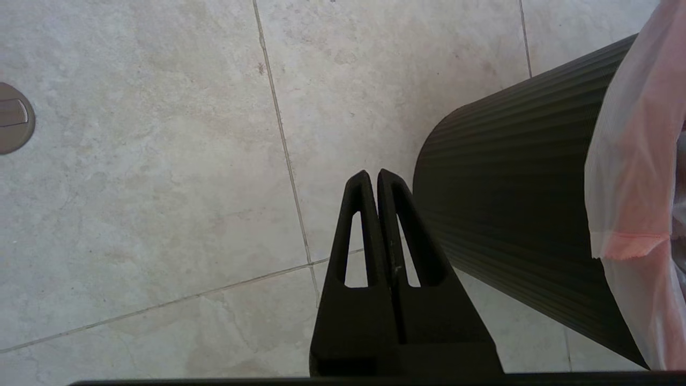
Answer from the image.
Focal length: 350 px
(1) In this photo, does the spot at pixel <659, 282> lie less than 0.09 m from the point the shot was taken from?
[a] No
[b] Yes
Solution: a
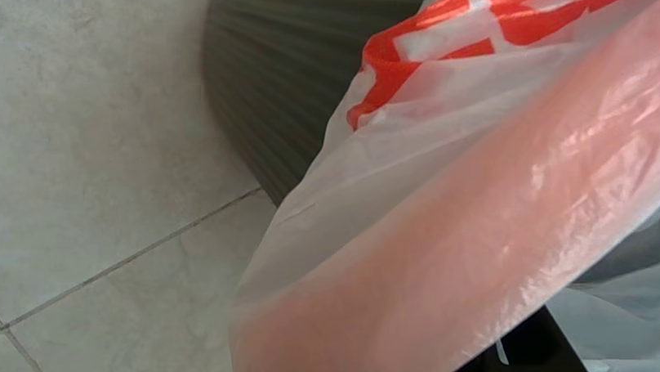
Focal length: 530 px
(2) In this photo, does the spot at pixel <79, 234> lie less than 0.1 m from the point the shot was taken from?
[a] No
[b] Yes
Solution: a
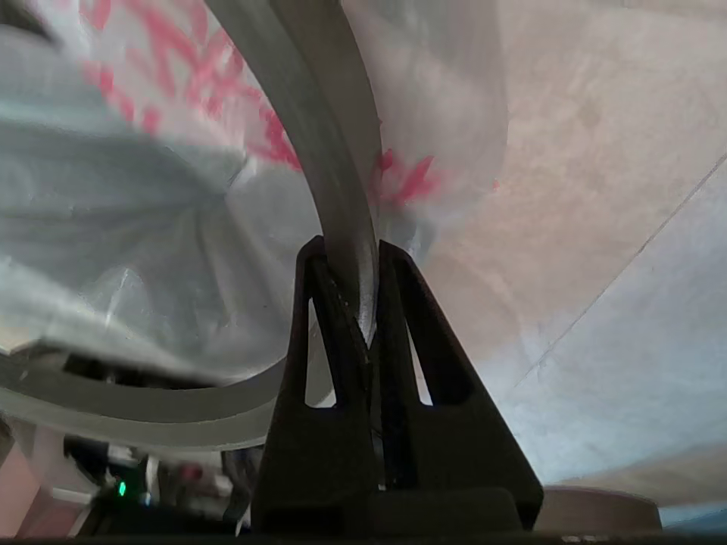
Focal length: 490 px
(3) In this photo, does the spot at pixel <611, 435> lie less than 0.4 m from the point the shot was taken from?
[a] No
[b] Yes
Solution: a
